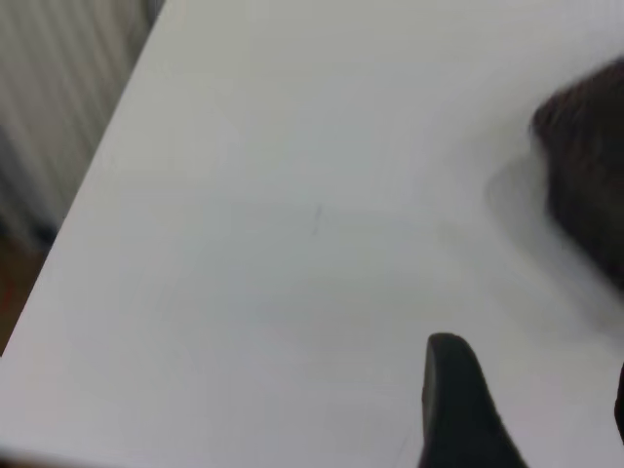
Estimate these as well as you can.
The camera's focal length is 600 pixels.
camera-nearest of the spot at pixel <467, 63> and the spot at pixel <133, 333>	The spot at pixel <133, 333>.
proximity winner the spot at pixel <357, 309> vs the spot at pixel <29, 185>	The spot at pixel <357, 309>.
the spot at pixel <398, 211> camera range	0.536 meters.
